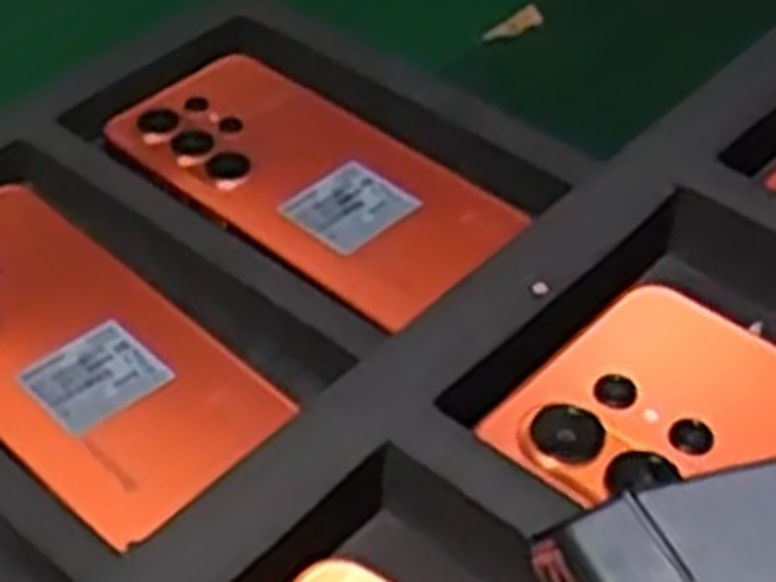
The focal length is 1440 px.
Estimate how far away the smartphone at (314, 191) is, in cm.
53.6
